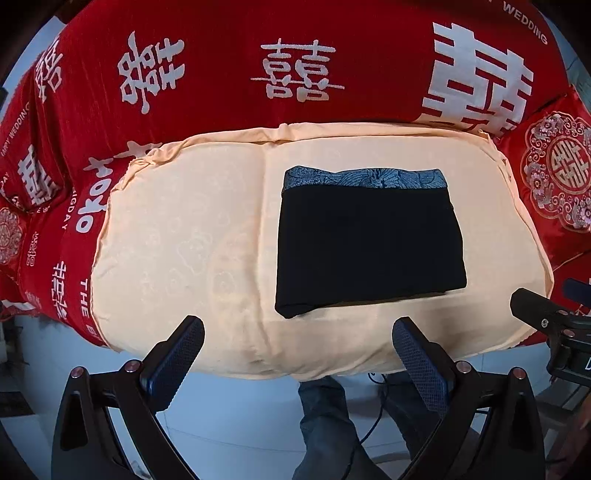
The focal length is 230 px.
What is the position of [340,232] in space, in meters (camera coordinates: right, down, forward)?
(0.057, -0.025, 0.303)

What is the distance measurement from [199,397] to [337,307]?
94.4 centimetres

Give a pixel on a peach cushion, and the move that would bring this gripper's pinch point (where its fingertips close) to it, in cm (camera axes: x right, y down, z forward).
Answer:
[184,240], offset (-22.4, -5.6, 28.4)

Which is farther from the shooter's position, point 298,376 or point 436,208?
point 298,376

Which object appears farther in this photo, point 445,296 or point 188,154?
point 188,154

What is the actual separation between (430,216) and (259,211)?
0.310 metres

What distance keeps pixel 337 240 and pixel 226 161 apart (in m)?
0.331

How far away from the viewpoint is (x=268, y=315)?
0.379m

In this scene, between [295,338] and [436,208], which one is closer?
[436,208]

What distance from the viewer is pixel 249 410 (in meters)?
0.817

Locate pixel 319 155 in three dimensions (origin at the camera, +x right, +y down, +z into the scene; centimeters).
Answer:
(4.6, -20.3, 45.3)

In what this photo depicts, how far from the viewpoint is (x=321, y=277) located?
0.295m

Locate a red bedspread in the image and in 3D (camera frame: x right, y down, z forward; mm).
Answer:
[229,110], at (-154, -319, 431)

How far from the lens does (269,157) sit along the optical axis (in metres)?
0.486

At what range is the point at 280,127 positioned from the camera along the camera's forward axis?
0.459m

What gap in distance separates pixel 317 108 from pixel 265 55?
16.7 centimetres

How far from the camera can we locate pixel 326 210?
30.9 cm

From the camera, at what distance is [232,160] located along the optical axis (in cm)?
47.1

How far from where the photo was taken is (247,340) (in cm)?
36.8
